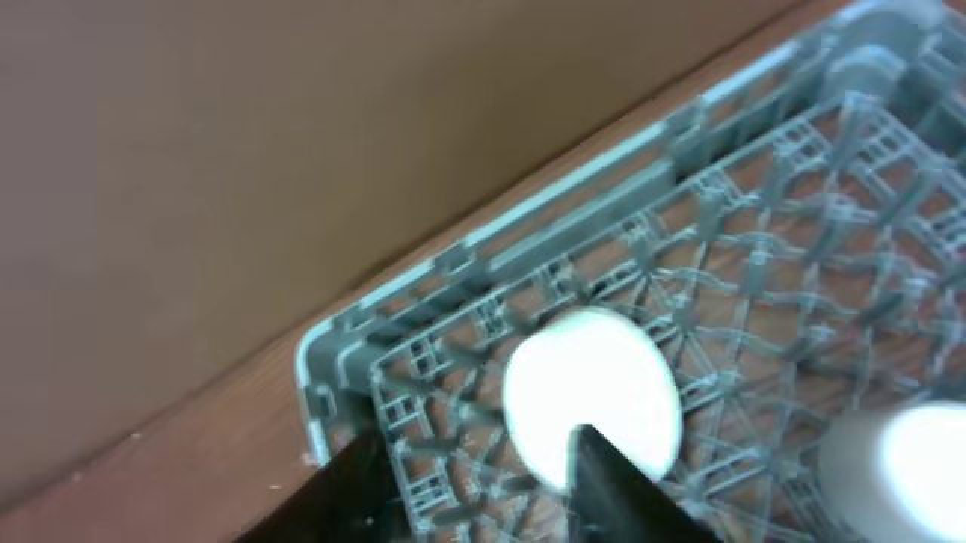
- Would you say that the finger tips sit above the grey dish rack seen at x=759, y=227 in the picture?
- No.
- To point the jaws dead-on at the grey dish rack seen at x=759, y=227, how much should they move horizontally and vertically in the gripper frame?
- Go 213 mm right and 54 mm down.
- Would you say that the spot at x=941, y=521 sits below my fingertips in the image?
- Yes.
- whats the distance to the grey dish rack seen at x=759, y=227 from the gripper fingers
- About 357 mm from the grey dish rack.
